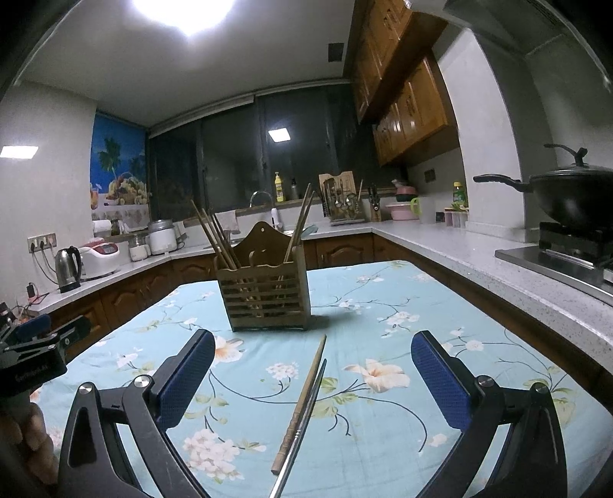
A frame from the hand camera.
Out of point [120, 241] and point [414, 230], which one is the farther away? Point [120, 241].
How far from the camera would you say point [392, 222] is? 1548 mm.
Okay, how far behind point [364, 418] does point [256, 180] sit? 1884 mm.
